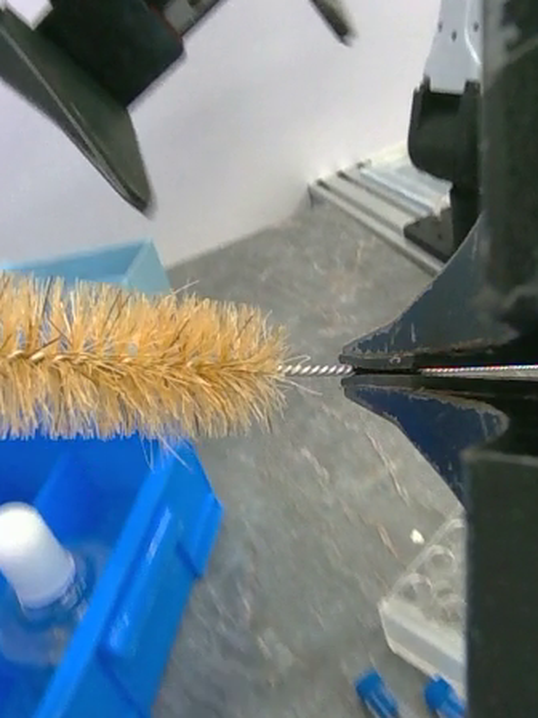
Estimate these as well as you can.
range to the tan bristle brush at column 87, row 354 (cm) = 11.0
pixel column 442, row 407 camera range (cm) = 8.7
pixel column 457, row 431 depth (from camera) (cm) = 8.2
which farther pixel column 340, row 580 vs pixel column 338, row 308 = pixel column 338, row 308
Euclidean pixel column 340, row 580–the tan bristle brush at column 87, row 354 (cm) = 26.9
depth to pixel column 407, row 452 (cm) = 40.1
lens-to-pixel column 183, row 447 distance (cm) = 35.0
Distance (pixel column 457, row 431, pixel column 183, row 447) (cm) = 28.0
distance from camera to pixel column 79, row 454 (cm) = 39.0
